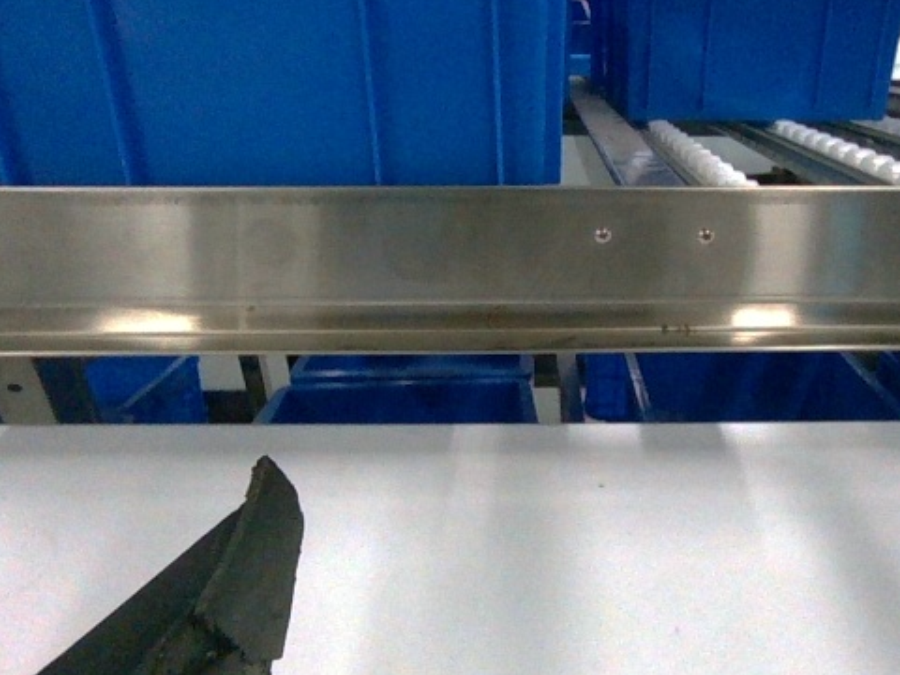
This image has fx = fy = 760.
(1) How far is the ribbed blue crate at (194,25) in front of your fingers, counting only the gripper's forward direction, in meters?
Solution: 0.336 m.
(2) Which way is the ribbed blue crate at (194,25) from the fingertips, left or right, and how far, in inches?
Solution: Left: 7.5 in.
